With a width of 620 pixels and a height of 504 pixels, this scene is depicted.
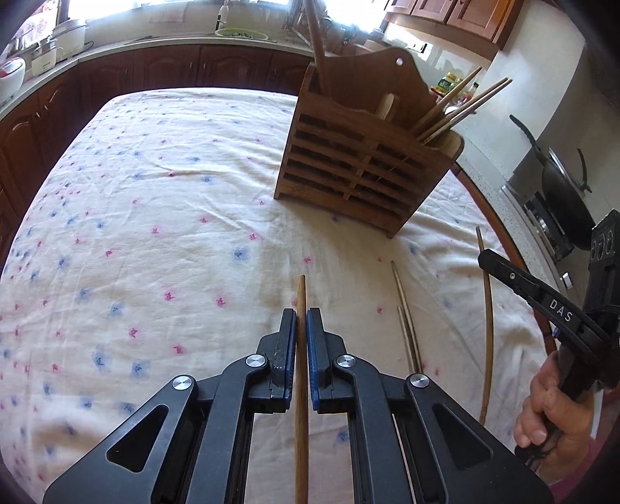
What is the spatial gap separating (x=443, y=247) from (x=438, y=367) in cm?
16.5

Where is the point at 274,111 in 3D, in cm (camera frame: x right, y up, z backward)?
(-4.1, 24.8, -36.2)

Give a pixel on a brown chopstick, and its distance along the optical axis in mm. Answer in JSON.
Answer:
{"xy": [301, 388], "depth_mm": 100}

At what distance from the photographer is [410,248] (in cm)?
25.4

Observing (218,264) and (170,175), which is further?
(170,175)

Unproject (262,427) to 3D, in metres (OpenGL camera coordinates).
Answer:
(-0.022, -0.108, -0.120)

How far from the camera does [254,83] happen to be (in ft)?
3.14

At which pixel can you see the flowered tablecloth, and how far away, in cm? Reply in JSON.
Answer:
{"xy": [163, 217], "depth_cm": 18.5}

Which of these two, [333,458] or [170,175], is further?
[170,175]

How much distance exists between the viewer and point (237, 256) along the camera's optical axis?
0.608 ft

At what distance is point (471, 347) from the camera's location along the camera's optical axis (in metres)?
0.20

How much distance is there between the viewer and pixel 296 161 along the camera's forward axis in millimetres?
203

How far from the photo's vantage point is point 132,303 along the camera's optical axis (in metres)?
0.14

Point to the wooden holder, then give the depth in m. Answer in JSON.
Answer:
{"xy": [364, 171], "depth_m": 0.202}

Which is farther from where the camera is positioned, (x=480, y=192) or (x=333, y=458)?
(x=480, y=192)

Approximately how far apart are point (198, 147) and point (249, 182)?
0.297 ft

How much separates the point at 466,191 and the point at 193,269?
0.56 m

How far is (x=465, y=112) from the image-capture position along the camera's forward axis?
15.6 cm

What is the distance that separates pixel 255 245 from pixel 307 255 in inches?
1.77

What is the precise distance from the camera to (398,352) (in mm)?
175

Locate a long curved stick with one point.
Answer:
[488,322]
